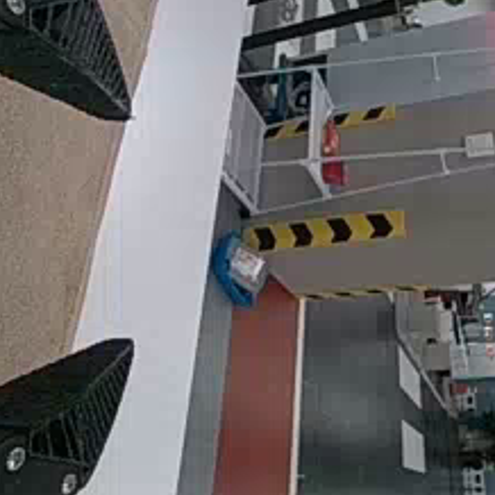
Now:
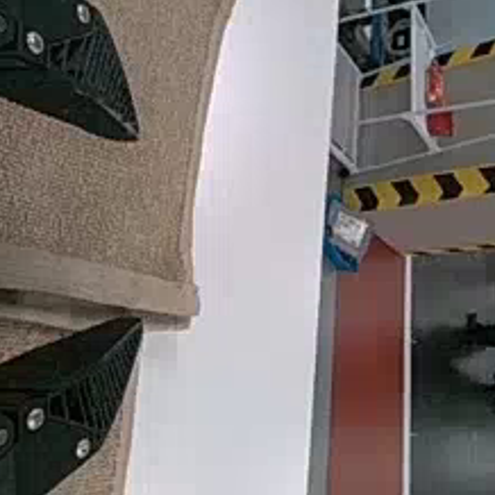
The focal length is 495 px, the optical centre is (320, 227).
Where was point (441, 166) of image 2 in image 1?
[333, 212]
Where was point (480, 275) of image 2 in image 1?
[371, 328]
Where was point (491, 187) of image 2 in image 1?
[376, 232]
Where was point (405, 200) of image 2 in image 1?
[300, 241]
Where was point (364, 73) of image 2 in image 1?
[268, 125]
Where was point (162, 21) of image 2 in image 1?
[113, 13]
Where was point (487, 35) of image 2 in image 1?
[377, 102]
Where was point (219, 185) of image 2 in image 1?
[142, 132]
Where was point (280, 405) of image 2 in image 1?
[174, 301]
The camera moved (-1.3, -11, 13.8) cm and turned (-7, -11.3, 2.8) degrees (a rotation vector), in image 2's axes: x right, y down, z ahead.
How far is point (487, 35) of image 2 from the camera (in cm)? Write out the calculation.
Match in image 1: (377, 102)
Lens distortion: small
Without the rotation = (377, 102) rotated by (7, 11.3, -2.8) degrees = (476, 23)
Parallax in y = 23 - 35 = -12 px
Pixels from centre = 23 - 227 = -204 px
Depth = (focal length * move down - pixels from centre * move ahead) / parallax = (495 * (-11) - (-204) * 13.8) / (-12) = (-5445 - (-2815.2)) / (-12) = -2629.8 / (-12) = 219.2 cm
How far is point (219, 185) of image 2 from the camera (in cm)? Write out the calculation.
Match in image 1: (142, 132)
Lens distortion: small
Without the rotation = (142, 132) rotated by (7, 11.3, -2.8) degrees = (237, 80)
Parallax in y = 80 - 185 = -105 px
Pixels from centre = 80 - 227 = -147 px
Depth = (focal length * move down - pixels from centre * move ahead) / parallax = (495 * (-11) - (-147) * 13.8) / (-105) = (-5445 - (-2028.6)) / (-105) = -3416.4 / (-105) = 32.5 cm
